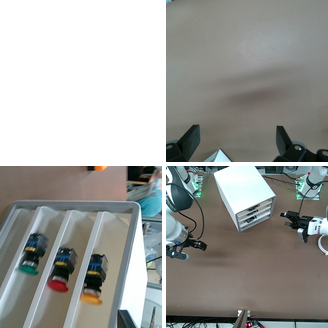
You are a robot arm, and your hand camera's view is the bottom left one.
Input: the orange-yellow button at <94, 280>, width
Output: 3.2cm.
Input: Length of the orange-yellow button at <94, 280> (longest side)?
Output: 7.9cm.
